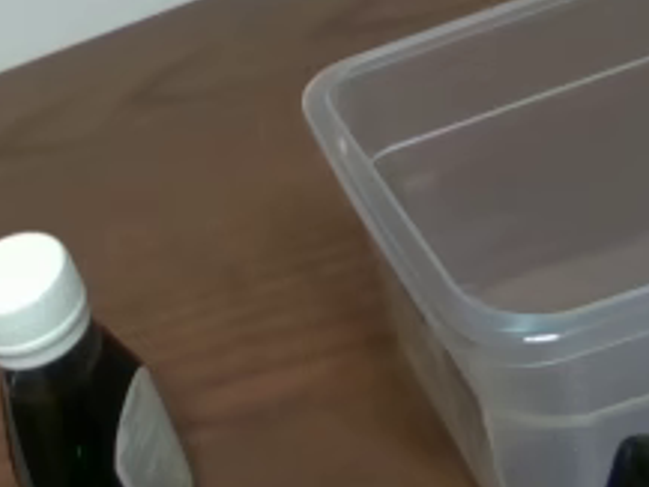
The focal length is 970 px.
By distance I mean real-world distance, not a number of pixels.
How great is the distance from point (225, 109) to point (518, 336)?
308 mm

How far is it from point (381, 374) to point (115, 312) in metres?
0.11

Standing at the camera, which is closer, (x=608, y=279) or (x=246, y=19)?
(x=608, y=279)

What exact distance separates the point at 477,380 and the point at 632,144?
0.16m

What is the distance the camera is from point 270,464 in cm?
32.0

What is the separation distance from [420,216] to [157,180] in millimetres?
161

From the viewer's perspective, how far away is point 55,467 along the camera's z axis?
0.819 feet

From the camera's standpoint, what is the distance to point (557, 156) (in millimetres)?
349

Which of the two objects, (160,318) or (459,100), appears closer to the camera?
(459,100)

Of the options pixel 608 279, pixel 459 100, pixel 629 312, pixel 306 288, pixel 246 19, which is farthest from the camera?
pixel 246 19

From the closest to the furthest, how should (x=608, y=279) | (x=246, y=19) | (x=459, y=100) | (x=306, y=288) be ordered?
1. (x=459, y=100)
2. (x=608, y=279)
3. (x=306, y=288)
4. (x=246, y=19)

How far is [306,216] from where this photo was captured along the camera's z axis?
1.364 ft

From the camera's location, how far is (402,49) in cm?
30.5

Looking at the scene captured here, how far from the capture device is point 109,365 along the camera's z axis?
0.835 feet

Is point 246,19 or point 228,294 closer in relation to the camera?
point 228,294

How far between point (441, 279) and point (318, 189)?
192 millimetres

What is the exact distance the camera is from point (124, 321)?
0.39m

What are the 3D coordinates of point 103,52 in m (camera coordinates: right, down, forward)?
(-0.135, -0.117, 0.578)

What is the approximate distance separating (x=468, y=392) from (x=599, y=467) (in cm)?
3.2

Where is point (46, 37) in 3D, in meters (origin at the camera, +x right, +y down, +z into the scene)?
(-0.173, -0.129, 0.584)

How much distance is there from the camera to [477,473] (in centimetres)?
29.2

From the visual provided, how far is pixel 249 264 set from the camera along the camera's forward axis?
0.40 metres

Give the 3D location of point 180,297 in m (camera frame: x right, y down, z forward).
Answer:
(-0.058, 0.022, 0.391)
